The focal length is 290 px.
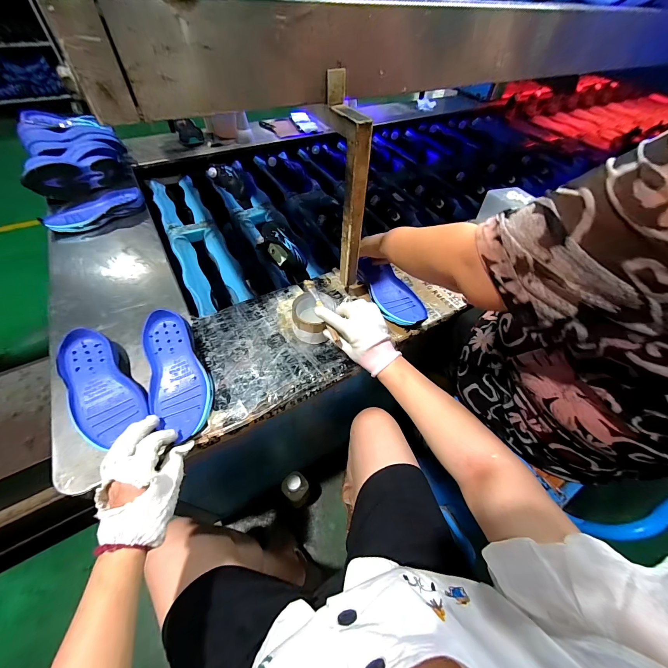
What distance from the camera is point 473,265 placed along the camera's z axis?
340 mm

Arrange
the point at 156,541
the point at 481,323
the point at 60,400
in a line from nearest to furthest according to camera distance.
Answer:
the point at 156,541, the point at 60,400, the point at 481,323

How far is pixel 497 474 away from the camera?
1.040ft

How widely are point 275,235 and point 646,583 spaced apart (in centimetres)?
75.5

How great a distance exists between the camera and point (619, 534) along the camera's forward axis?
39.0 cm

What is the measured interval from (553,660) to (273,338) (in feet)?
1.526

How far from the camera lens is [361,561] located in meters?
0.367

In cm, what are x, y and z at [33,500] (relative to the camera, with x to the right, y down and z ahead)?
(-70.1, 39.0, 67.3)

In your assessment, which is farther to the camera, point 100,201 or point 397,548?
point 100,201

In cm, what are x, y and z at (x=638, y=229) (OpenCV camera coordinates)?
(25.1, -8.6, 23.7)

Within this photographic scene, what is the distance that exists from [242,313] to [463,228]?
40.3 cm

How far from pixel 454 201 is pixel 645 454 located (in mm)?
752

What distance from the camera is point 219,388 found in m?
0.460

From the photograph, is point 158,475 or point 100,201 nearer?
point 158,475

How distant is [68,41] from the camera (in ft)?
0.775

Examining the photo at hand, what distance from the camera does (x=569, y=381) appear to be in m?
0.375

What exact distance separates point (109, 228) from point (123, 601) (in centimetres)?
74.2

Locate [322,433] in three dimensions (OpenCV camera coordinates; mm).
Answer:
(-33, 291, 841)

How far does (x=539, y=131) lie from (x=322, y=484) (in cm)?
143.8

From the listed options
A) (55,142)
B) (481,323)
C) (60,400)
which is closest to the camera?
(60,400)

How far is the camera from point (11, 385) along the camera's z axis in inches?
27.97

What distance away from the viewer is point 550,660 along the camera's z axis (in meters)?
0.171

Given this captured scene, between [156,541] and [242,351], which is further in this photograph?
[242,351]
